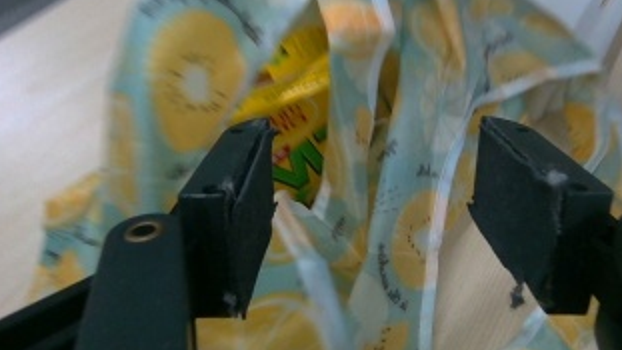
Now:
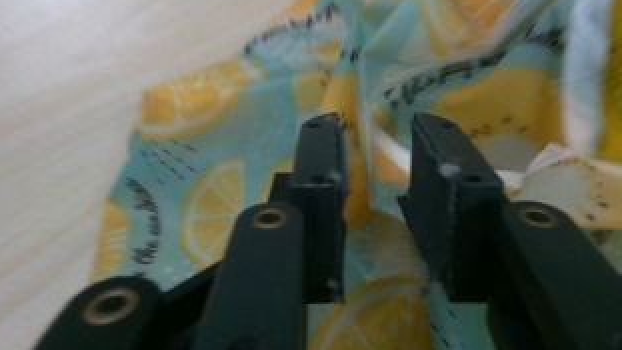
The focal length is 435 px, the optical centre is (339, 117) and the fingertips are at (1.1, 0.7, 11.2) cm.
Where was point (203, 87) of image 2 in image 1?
[77, 192]
